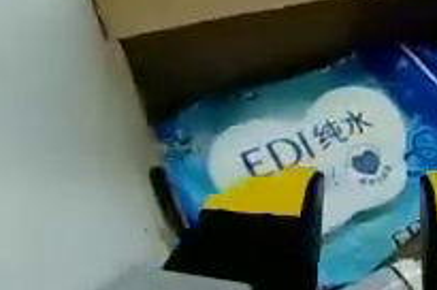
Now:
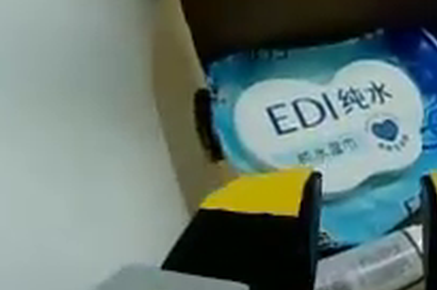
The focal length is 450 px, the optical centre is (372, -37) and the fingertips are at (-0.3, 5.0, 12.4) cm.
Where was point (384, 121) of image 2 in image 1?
[364, 153]
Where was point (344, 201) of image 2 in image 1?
[328, 241]
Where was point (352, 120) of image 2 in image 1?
[331, 156]
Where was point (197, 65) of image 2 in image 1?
[148, 135]
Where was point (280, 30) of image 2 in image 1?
[248, 67]
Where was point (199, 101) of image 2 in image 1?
[154, 176]
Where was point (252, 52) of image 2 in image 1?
[220, 95]
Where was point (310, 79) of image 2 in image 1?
[283, 118]
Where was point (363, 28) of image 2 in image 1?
[337, 53]
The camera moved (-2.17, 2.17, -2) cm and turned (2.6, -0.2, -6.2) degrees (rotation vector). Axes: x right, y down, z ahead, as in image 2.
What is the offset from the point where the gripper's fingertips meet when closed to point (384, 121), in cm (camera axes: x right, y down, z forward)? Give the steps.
Match in image 1: (364, 153)
Lens distortion: too large to triangulate
Estimated depth ≈ 23.5 cm
Right of the camera ≈ 0.7 cm
Down from the camera ≈ 8.6 cm
From the fingertips = (right, down, depth) − fingertips = (0.7, 8.6, 23.5) − (-0.3, 5.0, 12.4) = (1.0, 3.6, 11.1) cm
Would the fingertips close on that exact spot? no
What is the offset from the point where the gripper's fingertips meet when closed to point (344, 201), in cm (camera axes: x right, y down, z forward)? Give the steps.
Match in image 1: (328, 241)
Lens distortion: too large to triangulate
Estimated depth ≈ 19.6 cm
Right of the camera ≈ -1.4 cm
Down from the camera ≈ 11.5 cm
From the fingertips = (right, down, depth) − fingertips = (-1.4, 11.5, 19.6) − (-0.3, 5.0, 12.4) = (-1.1, 6.5, 7.2) cm
Would the fingertips close on that exact spot? no
